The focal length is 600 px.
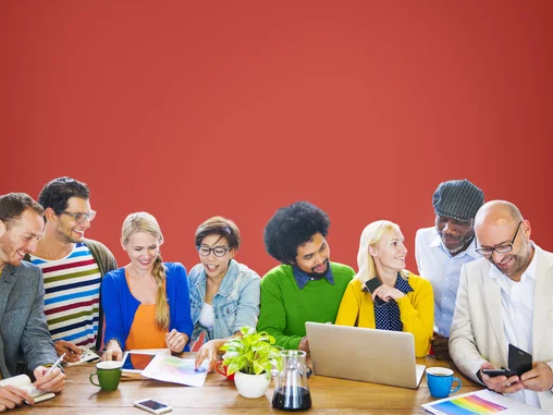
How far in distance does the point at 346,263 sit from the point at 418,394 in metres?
2.14

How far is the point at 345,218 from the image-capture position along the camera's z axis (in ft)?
14.1

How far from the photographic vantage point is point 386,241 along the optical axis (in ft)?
9.70

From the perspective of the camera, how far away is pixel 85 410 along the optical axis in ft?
6.69

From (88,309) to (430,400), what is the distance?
1.87m

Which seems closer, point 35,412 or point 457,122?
point 35,412

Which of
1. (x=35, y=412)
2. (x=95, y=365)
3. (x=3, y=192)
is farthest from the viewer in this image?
(x=3, y=192)

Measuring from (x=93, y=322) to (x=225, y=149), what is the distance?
1.63 meters

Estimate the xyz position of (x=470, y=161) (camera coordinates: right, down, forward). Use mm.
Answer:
(1371, -323, 4295)

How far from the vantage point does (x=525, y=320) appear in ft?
8.39

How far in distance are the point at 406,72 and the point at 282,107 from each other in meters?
0.91

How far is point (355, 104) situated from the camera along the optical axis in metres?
4.33

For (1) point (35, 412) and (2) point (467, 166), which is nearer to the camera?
(1) point (35, 412)

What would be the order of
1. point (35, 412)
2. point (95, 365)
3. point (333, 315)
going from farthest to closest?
point (333, 315), point (95, 365), point (35, 412)

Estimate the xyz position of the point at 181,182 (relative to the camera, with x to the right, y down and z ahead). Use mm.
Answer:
(-678, -178, 4289)

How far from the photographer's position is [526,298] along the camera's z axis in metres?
2.54

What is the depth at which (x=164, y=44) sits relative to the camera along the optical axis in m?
4.25

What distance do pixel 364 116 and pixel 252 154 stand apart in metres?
0.85

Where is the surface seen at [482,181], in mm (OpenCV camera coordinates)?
(1450, -184, 4280)

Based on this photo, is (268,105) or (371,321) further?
(268,105)

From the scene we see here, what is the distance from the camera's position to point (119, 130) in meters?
4.26

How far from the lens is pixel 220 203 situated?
4.30 m

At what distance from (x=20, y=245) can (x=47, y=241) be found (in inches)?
24.0
